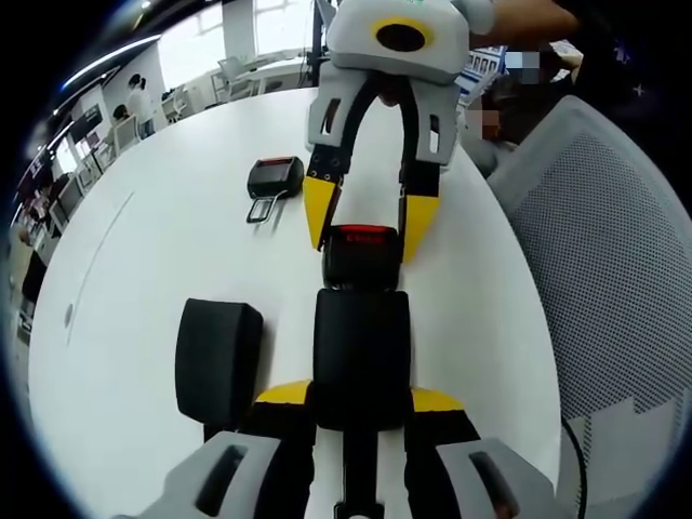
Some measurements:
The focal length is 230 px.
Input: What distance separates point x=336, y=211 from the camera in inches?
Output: 7.9 inches.
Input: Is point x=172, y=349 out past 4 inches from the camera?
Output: Yep.
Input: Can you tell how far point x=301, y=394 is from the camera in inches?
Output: 3.6 inches.
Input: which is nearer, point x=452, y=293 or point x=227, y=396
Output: Point x=227, y=396.
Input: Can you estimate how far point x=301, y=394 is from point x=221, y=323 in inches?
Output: 2.5 inches.
